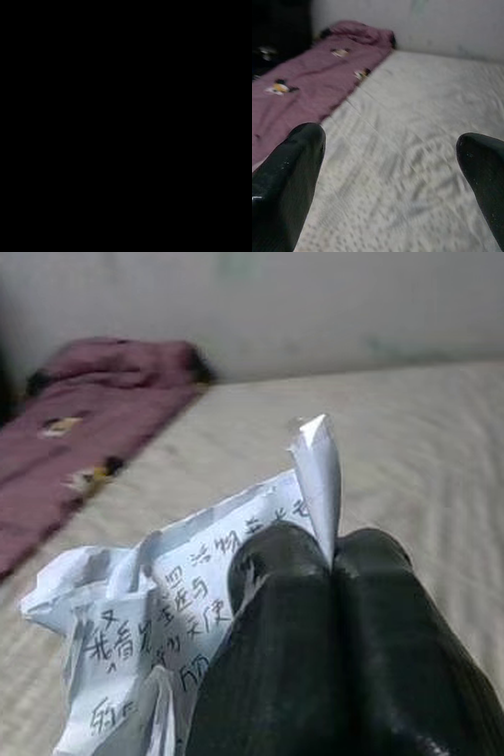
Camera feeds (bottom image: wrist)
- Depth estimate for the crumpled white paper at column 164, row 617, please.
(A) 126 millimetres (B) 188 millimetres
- A
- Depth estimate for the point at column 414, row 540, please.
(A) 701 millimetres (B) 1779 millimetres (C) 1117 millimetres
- A
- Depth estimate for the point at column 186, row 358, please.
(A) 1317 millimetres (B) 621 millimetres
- A
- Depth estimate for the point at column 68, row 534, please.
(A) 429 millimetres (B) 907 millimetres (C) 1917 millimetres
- B
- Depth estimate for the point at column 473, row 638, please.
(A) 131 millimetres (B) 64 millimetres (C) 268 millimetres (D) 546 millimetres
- D
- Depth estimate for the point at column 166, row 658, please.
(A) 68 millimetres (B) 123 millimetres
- B
